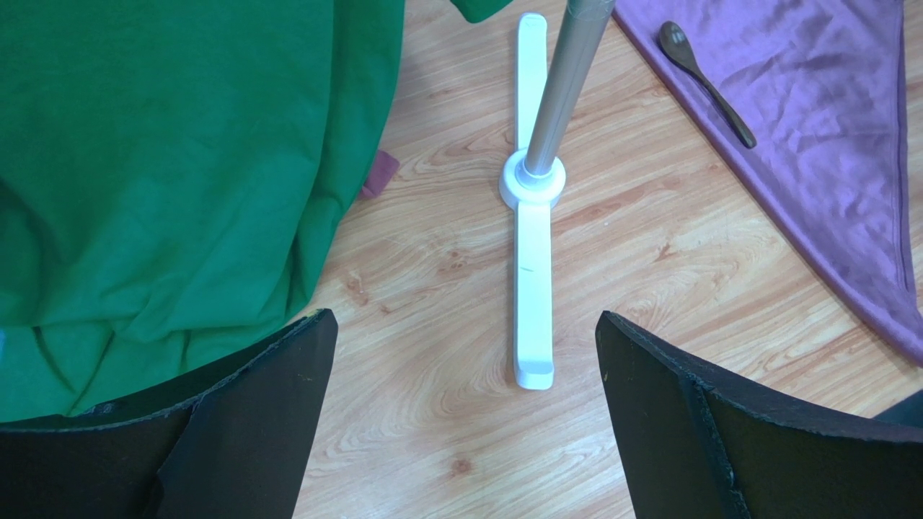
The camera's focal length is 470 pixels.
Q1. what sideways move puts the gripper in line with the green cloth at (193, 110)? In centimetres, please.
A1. About 16.2cm to the left.

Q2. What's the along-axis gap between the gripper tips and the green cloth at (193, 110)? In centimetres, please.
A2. About 16.2cm.

